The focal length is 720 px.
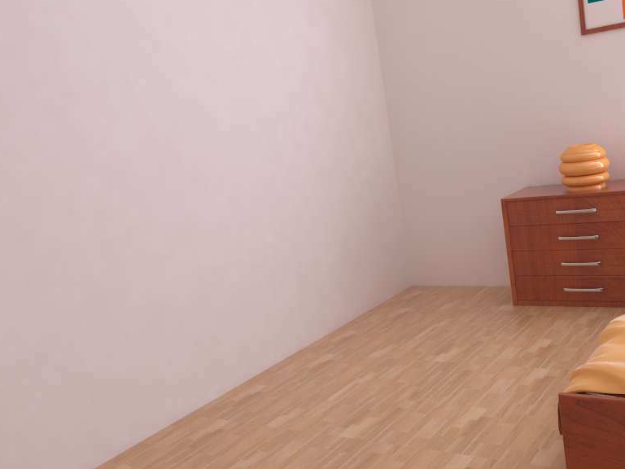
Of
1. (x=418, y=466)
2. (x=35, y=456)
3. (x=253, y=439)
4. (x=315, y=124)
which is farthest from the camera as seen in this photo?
(x=315, y=124)

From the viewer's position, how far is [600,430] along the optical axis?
203 centimetres

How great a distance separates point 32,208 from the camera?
2708 millimetres

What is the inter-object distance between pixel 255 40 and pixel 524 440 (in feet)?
7.74

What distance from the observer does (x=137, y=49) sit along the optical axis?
10.2 feet

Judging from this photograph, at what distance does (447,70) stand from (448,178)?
68cm

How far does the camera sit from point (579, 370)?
2.19m

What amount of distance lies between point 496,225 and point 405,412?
1.93 meters

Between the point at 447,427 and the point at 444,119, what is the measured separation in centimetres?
237

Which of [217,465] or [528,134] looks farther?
[528,134]

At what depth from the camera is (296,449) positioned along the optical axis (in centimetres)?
272

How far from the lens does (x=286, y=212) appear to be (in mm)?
3873

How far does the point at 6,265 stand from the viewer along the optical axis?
8.59 feet

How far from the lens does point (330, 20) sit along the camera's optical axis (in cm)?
427

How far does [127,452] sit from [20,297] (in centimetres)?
79

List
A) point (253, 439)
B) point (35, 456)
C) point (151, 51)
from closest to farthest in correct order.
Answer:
point (35, 456) → point (253, 439) → point (151, 51)

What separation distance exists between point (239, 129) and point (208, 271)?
736mm

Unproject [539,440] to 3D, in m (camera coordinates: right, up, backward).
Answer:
(0.78, -0.71, -2.45)

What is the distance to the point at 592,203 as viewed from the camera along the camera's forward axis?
369 centimetres

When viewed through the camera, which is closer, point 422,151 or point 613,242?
point 613,242

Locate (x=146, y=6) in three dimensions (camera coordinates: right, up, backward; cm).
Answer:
(-71, 98, -317)

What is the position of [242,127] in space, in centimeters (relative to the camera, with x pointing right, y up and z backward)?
(-34, 53, -363)

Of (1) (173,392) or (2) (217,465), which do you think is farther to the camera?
(1) (173,392)
